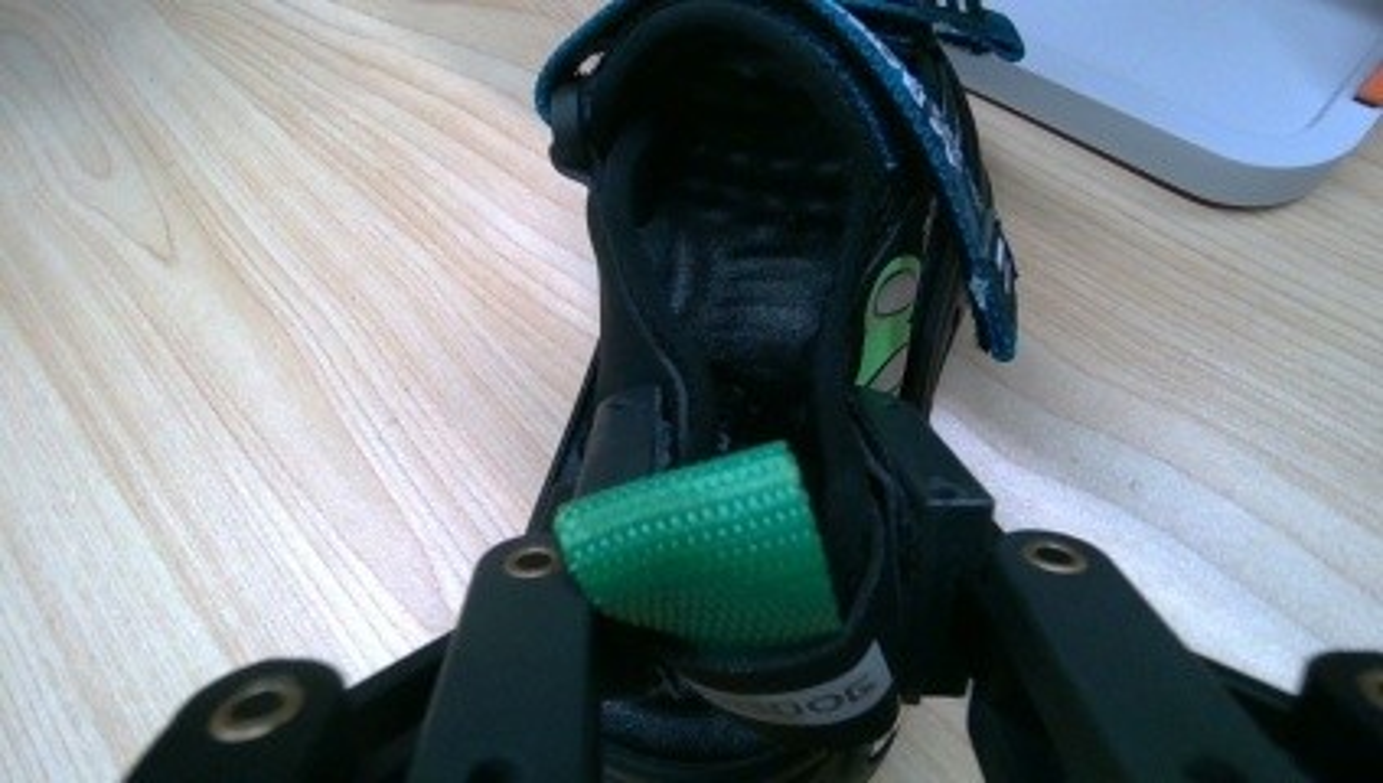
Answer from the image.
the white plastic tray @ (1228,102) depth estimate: 0.167 m
